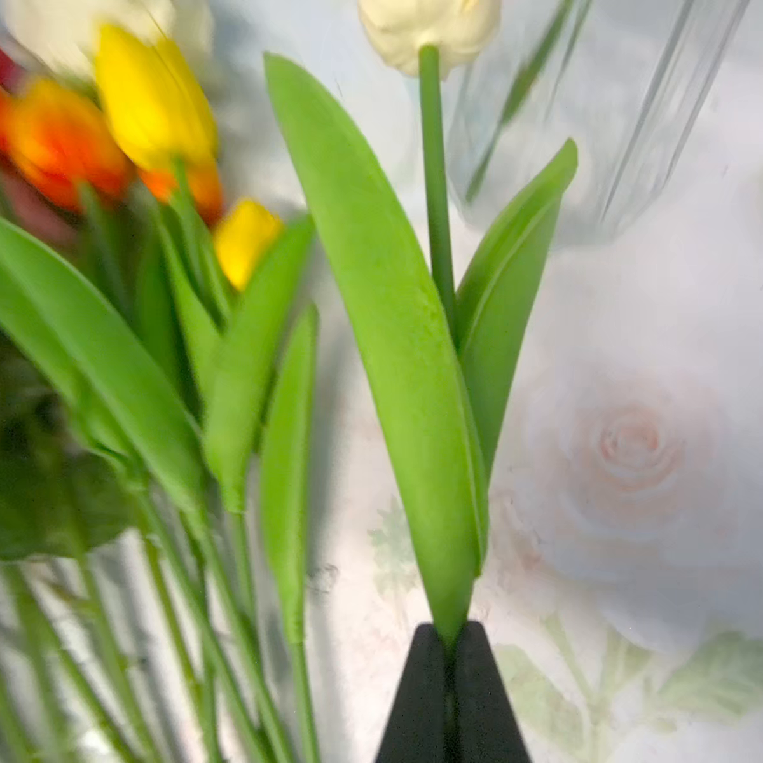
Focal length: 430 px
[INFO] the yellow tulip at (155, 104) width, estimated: 0.034 metres.
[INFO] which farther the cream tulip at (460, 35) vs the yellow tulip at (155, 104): The yellow tulip.
